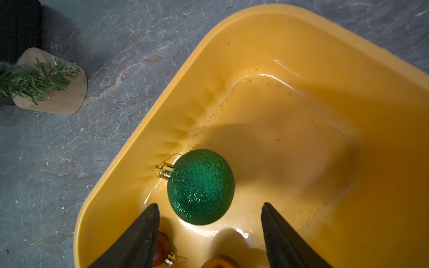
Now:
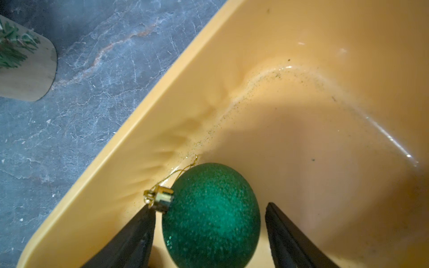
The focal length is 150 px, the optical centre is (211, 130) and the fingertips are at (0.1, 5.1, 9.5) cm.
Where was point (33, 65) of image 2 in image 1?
[72, 88]
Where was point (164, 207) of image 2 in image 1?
[168, 174]
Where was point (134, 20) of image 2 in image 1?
[144, 48]
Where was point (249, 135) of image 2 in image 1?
[231, 126]
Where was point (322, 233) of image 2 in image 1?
[287, 194]
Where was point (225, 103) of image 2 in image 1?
[213, 104]
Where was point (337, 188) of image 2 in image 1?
[296, 159]
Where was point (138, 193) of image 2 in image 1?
[152, 176]
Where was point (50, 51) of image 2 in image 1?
[82, 76]
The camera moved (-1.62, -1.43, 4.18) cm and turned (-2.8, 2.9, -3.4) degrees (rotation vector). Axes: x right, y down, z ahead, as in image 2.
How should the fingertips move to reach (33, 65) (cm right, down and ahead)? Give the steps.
Same point in image 1: (72, 88)
Lens distortion: small
Corrected for the turn = (72, 88) rotated by (2.8, -2.9, 3.4) degrees = (58, 69)
Parallax in x = 58 - 33 = 25 px
Pixels from centre = 58 - 211 = -153 px
Depth = (focal length * move right - pixels from centre * move ahead) / parallax = (150 * (-1.62) - (-153) * 4.18) / 25 = (-243 - (-639.54)) / 25 = 396.54 / 25 = 15.9 cm
Right of the camera ~ -18.9 cm
Down from the camera ~ -6.3 cm
Offset = (right, down, depth) - fingertips = (-18.9, -6.3, 15.9) - (0.1, 5.1, 9.5) = (-19.0, -11.4, 6.4) cm
Between the fingers? no
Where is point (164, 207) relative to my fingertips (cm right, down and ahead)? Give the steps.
Same point in image 1: (168, 174)
Lens distortion: small
Corrected for the turn = (168, 174) rotated by (2.8, -2.9, 3.4) degrees = (158, 164)
Parallax in y = 164 - 207 = -43 px
Pixels from centre = 164 - 130 = 34 px
Depth = (focal length * move down - pixels from centre * move ahead) / parallax = (150 * (-1.43) - 34 * 4.18) / (-43) = (-214.5 - 142.12) / (-43) = -356.62 / (-43) = 8.3 cm
Right of the camera ~ -2.6 cm
Down from the camera ~ 4.0 cm
Offset = (right, down, depth) - fingertips = (-2.6, 4.0, 8.3) - (0.1, 5.1, 9.5) = (-2.7, -1.1, -1.2) cm
Between the fingers? maybe
